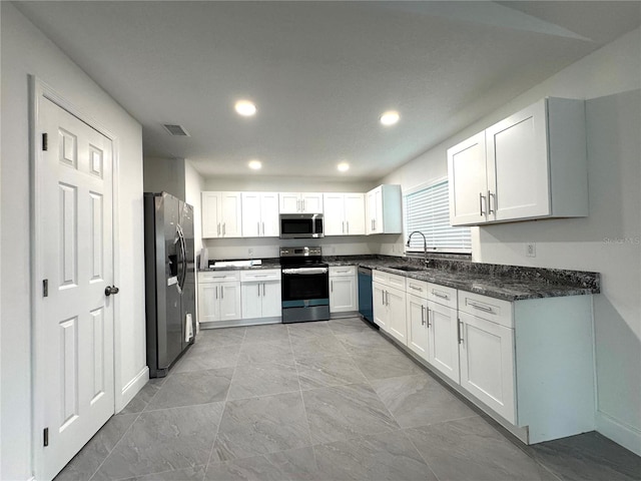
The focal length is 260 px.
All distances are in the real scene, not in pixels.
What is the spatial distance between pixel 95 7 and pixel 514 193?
267 cm

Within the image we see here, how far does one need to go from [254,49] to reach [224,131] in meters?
1.29

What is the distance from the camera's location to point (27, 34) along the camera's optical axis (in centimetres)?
133

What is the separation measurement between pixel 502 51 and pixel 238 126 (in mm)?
2169

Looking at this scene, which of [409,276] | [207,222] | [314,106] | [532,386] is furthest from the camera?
[207,222]

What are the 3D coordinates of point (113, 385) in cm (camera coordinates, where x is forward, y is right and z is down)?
(194, -153, 107)

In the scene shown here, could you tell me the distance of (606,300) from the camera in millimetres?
1628

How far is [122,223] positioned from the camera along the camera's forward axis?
2119mm

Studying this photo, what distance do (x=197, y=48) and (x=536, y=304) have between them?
8.32ft

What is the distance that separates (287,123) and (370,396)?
8.33ft

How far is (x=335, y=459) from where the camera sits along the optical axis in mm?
1495

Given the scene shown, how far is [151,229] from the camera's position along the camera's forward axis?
8.14 ft

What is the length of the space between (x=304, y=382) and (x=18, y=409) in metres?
1.77

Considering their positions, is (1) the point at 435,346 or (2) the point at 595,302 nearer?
(2) the point at 595,302

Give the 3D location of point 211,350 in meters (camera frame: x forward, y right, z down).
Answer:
(3.12, -1.29, 1.30)

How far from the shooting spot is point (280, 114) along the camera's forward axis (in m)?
2.37

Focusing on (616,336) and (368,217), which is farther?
(368,217)

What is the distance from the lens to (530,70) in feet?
6.03

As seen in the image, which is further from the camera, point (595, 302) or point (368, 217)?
point (368, 217)

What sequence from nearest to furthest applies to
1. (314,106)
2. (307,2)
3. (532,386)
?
(307,2)
(532,386)
(314,106)

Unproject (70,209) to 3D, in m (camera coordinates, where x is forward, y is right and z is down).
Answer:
(1.58, -1.51, -0.18)

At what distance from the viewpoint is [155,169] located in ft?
11.4

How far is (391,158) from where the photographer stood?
3.77m
